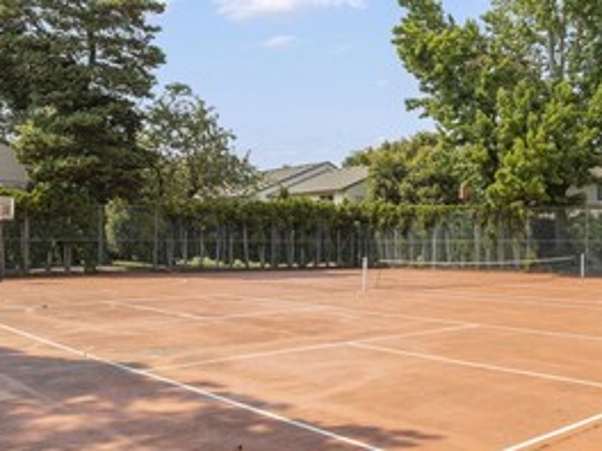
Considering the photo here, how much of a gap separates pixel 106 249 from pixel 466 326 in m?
23.0

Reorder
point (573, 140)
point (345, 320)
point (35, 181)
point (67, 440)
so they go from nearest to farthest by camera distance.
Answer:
point (67, 440) < point (345, 320) < point (573, 140) < point (35, 181)

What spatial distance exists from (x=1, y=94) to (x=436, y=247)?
22.6 metres

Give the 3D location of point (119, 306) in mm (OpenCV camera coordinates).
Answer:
(-3972, 1838, 17412)

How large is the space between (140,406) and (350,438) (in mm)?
2253

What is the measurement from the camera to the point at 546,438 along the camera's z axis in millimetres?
5556

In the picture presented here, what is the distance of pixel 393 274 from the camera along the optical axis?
1241 inches

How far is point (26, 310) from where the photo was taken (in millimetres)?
16635

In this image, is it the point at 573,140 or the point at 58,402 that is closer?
the point at 58,402

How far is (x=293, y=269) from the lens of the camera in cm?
3533

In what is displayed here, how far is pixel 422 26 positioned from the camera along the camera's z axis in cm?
3276

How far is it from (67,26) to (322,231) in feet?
50.1

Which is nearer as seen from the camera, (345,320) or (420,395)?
(420,395)

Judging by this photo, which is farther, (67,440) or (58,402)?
(58,402)

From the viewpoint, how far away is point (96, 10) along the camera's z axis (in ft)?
120

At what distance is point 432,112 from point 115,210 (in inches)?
568

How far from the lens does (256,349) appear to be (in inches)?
410

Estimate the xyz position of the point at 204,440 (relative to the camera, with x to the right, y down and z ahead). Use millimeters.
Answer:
(-720, 1667, 5853)

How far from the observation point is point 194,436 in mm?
6004

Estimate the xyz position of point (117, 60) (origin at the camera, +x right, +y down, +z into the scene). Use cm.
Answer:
(-850, -783, 3720)

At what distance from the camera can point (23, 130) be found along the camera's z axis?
114 ft

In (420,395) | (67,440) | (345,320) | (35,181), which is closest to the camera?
(67,440)

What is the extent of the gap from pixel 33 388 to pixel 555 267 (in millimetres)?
27031
